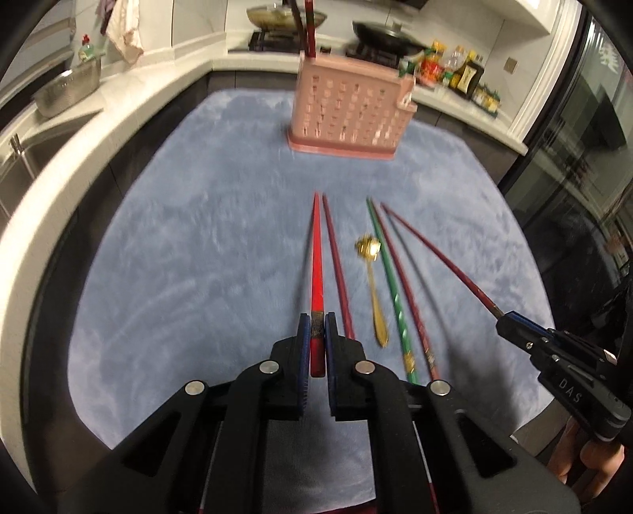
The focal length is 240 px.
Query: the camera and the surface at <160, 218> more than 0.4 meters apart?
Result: No
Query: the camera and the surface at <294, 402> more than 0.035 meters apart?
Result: Yes
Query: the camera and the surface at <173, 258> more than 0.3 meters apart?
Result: No
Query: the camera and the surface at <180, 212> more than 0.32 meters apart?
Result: No
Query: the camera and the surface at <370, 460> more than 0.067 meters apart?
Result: Yes
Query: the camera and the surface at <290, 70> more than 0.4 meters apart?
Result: Yes
